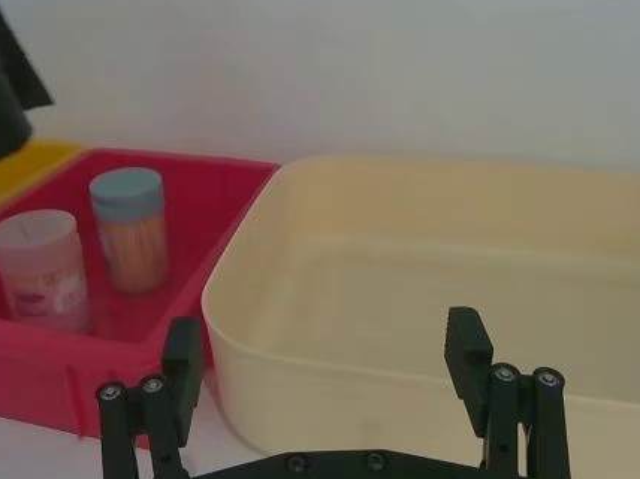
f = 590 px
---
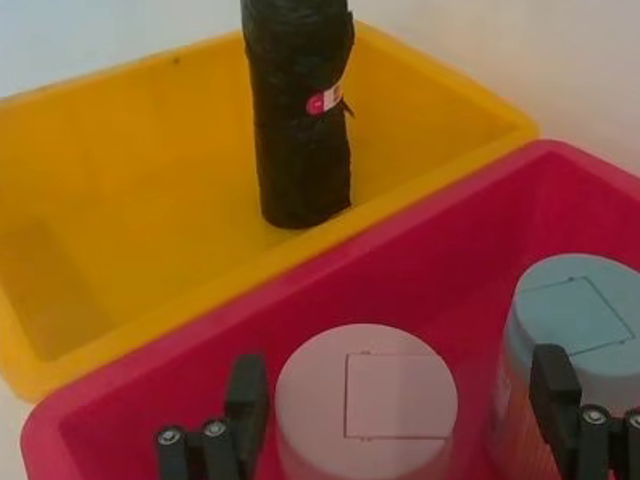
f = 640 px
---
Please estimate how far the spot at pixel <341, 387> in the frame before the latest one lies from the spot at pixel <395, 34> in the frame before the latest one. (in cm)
The distance is about 31.8 cm.
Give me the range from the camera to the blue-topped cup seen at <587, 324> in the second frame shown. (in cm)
It's roughly 18.7 cm from the lens.
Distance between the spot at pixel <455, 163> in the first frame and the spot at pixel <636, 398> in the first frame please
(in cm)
20.6 cm or so.
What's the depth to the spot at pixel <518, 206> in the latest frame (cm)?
28.5 cm, roughly.
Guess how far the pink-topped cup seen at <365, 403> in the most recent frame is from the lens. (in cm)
The pink-topped cup seen at <365, 403> in the most recent frame sits about 17.0 cm away.
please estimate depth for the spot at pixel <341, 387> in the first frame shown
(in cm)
Around 26.0 cm.
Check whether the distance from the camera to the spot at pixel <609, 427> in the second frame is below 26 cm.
yep
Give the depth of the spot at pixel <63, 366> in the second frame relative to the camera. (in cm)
Close to 19.7 cm.
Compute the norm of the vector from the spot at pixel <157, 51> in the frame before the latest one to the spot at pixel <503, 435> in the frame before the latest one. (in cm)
About 47.4 cm.
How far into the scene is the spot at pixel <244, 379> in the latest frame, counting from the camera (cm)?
The depth is 16.7 cm.
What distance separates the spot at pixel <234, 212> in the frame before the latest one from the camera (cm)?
49.0 cm.
